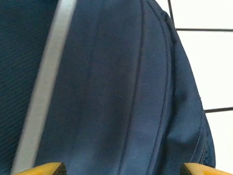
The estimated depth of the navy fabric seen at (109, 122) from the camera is 6 inches.
